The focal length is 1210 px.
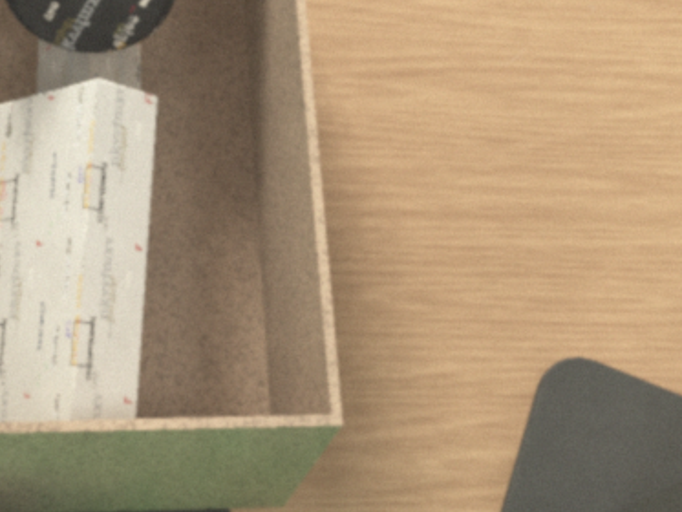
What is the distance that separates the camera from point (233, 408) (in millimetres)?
660

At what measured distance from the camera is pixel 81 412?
53.2cm

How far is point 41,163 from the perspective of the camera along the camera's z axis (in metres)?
0.571

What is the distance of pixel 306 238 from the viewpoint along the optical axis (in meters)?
0.548

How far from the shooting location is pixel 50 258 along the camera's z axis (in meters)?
0.556

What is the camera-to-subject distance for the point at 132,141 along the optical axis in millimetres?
564

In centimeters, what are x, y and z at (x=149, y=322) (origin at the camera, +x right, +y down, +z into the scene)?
(-10.7, 3.7, 66.9)

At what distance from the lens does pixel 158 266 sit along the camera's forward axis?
0.683 metres

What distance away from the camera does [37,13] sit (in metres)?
0.591
